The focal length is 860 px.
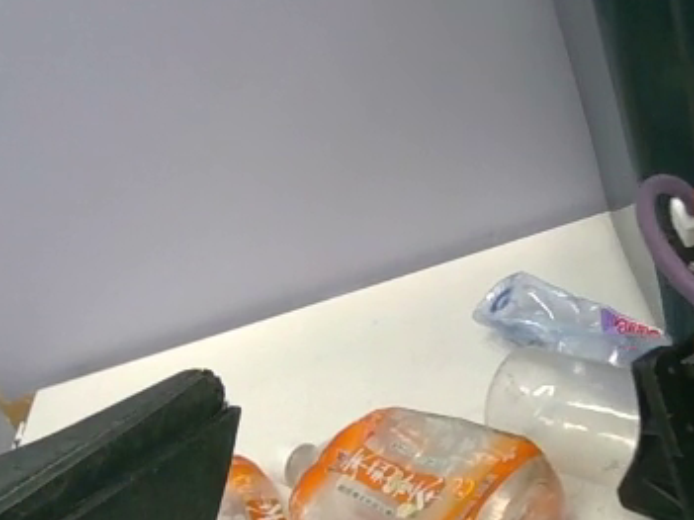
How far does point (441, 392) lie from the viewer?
2.060 feet

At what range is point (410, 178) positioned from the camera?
72.5 cm

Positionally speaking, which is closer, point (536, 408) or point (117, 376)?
point (536, 408)

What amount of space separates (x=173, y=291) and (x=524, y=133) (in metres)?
0.331

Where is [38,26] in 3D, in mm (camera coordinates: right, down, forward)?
(-211, -163, 654)

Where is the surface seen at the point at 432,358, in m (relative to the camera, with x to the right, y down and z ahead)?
(0.067, 0.077, 0.663)

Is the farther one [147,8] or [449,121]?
[449,121]

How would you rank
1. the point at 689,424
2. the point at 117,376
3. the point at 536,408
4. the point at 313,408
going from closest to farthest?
the point at 689,424, the point at 536,408, the point at 313,408, the point at 117,376

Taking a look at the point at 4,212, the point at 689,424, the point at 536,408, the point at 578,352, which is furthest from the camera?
the point at 4,212

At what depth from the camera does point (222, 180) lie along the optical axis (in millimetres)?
721

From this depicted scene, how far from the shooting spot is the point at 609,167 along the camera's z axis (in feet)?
1.943

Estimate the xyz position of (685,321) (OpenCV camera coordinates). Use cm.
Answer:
(21.8, 3.9, 52.5)

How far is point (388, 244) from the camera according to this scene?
29.82 inches

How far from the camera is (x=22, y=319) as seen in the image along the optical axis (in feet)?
2.577

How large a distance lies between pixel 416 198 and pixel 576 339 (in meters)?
0.209

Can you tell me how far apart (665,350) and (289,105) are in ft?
1.305

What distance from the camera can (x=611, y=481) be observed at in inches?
18.49

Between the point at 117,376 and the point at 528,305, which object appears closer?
the point at 528,305

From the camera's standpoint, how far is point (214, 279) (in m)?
0.771

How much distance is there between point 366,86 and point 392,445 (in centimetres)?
29.8

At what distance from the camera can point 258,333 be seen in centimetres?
77.1

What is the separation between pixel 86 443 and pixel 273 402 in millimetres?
585

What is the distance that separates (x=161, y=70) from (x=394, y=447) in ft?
1.117
